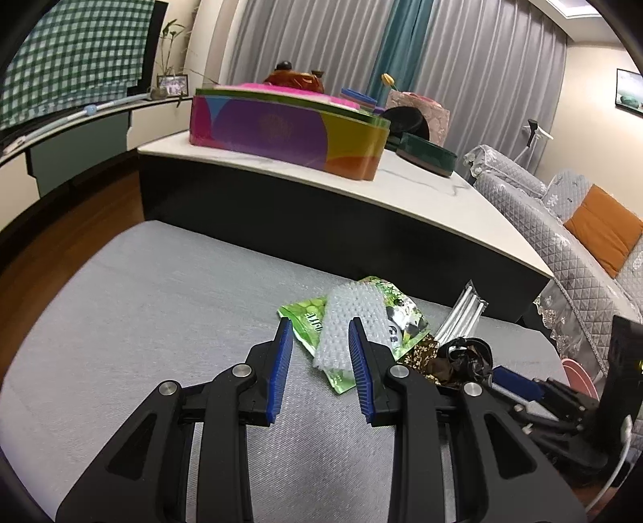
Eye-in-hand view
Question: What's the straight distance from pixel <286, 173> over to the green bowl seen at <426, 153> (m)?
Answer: 0.377 meters.

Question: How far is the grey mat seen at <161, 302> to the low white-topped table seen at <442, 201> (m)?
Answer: 0.351 meters.

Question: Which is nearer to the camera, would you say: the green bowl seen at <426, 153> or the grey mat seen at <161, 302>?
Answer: The grey mat.

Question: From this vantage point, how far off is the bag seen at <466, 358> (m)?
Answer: 0.175 meters.

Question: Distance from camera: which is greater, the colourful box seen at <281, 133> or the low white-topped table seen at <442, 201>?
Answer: The low white-topped table.

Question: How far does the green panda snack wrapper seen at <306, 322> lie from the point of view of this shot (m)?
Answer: 0.218 meters.

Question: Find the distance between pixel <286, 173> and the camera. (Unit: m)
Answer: 0.231 meters.

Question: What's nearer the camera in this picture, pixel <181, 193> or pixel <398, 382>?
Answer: Pixel <398, 382>.

